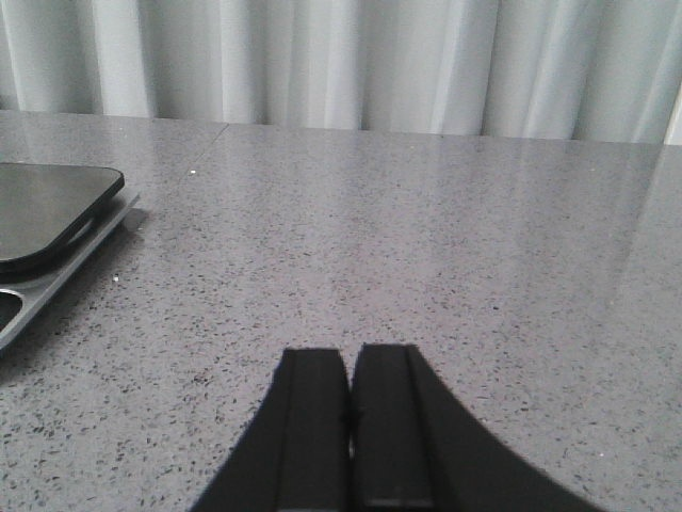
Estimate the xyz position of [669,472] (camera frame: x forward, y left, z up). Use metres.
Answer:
(0.206, -0.130, -0.089)

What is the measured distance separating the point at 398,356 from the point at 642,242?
37.1 cm

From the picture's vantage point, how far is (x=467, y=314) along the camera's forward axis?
300 mm

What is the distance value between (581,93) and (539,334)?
0.499m

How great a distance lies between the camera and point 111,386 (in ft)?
0.766

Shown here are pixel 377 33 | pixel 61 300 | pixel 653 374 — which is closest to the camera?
pixel 653 374

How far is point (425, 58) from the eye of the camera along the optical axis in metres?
0.656

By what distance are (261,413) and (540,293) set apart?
10.88 inches

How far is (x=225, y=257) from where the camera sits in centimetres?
34.6

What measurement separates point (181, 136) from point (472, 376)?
1.529 feet

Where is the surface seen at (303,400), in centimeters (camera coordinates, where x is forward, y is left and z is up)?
(8.7, 0.6, -2.6)

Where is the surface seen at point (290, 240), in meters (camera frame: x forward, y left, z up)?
(0.374, 0.034, 0.002)

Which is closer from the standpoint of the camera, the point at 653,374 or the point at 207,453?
the point at 207,453

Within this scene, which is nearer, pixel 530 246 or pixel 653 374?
pixel 653 374

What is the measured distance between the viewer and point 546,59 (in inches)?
25.64

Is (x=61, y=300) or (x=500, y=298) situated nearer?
(x=61, y=300)

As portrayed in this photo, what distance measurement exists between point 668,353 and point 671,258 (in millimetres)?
130

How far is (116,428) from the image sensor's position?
0.212m

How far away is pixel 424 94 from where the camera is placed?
0.673 metres

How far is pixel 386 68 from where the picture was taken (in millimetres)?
668

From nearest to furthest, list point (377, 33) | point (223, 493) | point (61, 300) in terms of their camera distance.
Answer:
point (223, 493)
point (61, 300)
point (377, 33)

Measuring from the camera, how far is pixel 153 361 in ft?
0.821

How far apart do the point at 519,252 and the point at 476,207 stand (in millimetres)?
84
